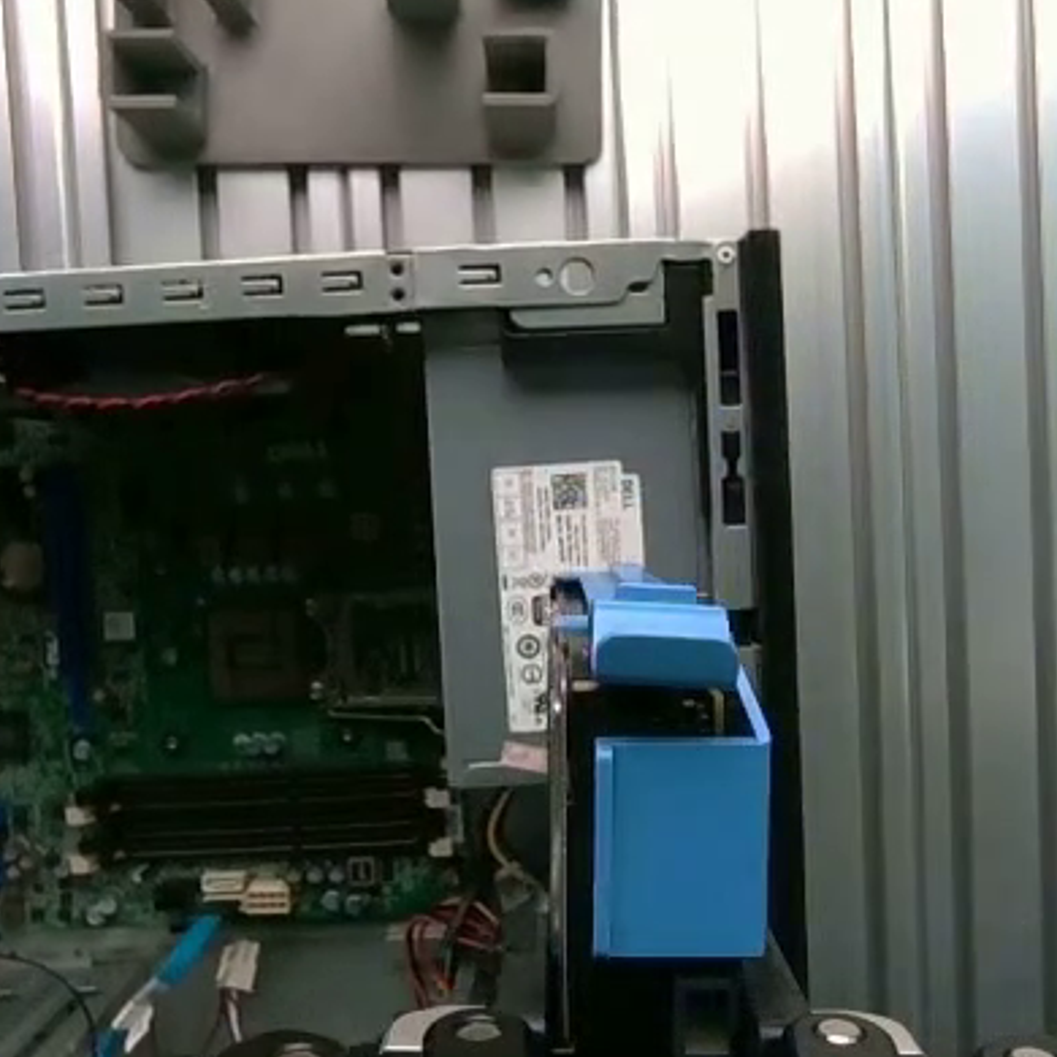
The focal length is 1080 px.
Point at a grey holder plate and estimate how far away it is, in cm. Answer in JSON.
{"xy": [261, 44], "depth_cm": 45.3}
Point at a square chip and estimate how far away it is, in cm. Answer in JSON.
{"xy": [4, 730], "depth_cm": 45.1}
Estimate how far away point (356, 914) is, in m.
0.461
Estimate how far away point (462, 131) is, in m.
0.457
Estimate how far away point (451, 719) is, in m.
0.314
